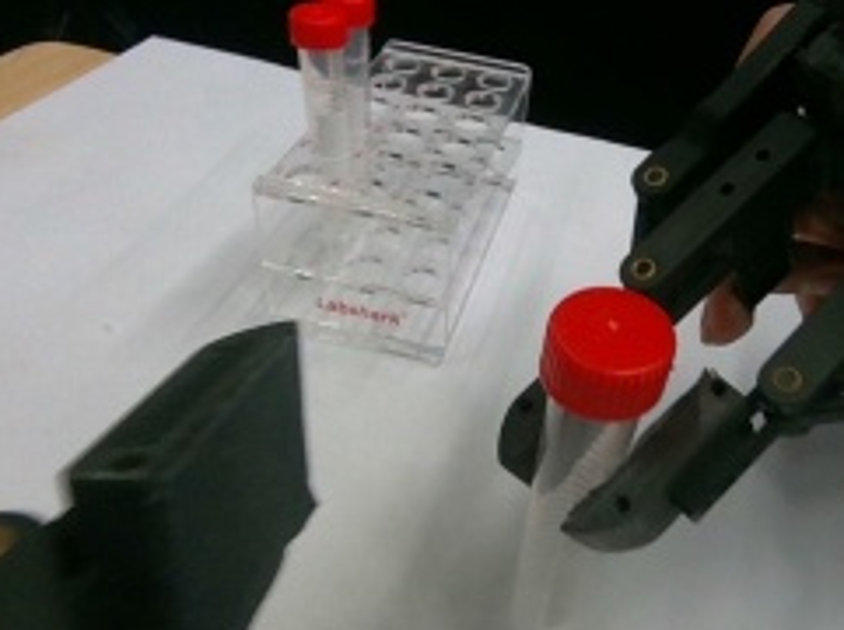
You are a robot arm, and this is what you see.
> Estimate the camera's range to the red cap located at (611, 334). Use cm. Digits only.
12.3
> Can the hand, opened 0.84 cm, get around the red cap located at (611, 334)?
No
